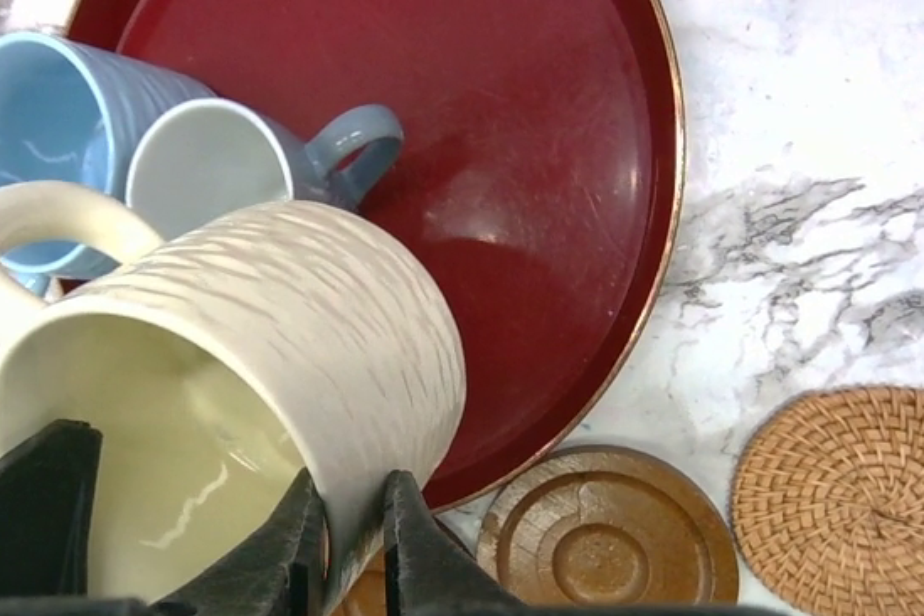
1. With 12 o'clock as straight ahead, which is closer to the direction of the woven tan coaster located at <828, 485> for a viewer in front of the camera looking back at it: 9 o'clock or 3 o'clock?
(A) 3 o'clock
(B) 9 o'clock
(B)
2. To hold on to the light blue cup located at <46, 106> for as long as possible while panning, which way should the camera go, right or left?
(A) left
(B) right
(A)
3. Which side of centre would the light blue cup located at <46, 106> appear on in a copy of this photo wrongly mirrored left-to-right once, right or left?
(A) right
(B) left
(A)
